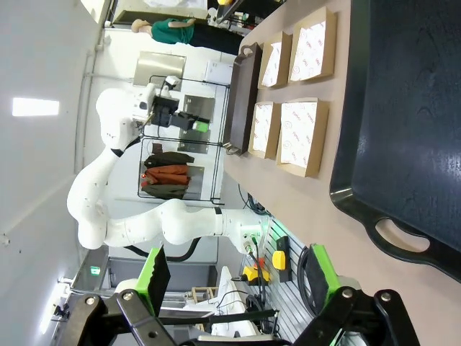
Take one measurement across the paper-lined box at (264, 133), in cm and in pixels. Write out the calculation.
True span ≈ 14.9 cm
Edges: (261, 158), (269, 101)
Apparent span = √((269 - 261)² + (158 - 101)²) = 58 px
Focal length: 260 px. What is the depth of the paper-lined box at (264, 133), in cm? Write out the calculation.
Depth = focal length · true span / apparent span = 260 · 14.9 / 58 = 66.8 cm
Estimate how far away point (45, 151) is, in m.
2.61
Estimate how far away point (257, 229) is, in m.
1.00
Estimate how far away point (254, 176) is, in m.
0.78
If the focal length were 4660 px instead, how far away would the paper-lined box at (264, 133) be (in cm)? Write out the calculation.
Depth = focal length · true span / apparent span = 4660 · 14.9 / 58 = 1197.1 cm
